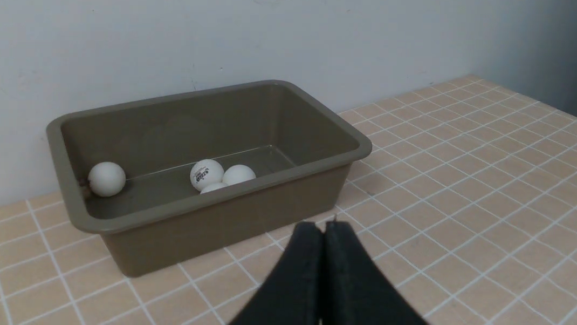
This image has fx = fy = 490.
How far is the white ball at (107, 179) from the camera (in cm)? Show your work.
True size ≈ 3.9 cm
Opposite edges: (107, 162), (107, 196)
Size in pixels = 196 - 162 = 34 px
Depth = focal length × true size / size in pixels = 490 × 3.9 / 34 = 56.2 cm
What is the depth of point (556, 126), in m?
0.856
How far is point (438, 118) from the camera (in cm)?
83.4
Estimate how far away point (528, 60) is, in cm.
108.9
